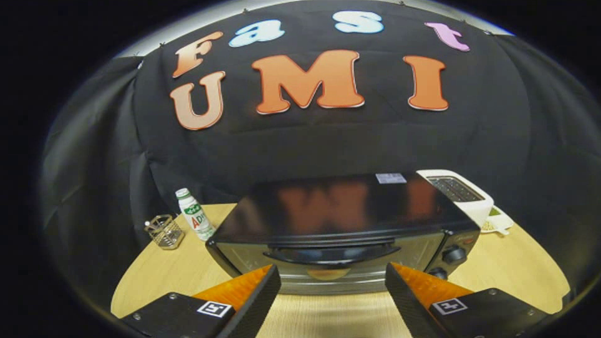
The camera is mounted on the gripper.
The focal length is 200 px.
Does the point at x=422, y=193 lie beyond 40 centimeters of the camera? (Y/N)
N.

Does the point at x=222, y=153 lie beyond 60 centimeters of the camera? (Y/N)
Y.

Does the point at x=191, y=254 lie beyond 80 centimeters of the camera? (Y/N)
N.

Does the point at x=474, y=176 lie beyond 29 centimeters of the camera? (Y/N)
Y.

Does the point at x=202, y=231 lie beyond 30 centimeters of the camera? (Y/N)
Y.

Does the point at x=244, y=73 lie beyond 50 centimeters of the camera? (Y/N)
Y.

